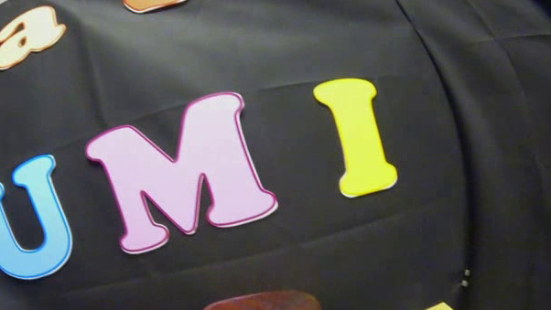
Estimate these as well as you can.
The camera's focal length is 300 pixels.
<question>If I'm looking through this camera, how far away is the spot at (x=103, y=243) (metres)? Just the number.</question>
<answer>0.524</answer>
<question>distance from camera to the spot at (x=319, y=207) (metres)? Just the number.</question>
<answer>0.632</answer>
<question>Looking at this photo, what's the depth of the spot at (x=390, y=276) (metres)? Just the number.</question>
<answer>0.663</answer>
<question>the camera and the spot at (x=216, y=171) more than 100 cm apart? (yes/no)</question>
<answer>no</answer>
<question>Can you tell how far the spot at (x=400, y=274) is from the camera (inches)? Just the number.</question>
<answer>26.4</answer>
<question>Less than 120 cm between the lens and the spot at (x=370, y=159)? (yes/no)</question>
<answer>yes</answer>
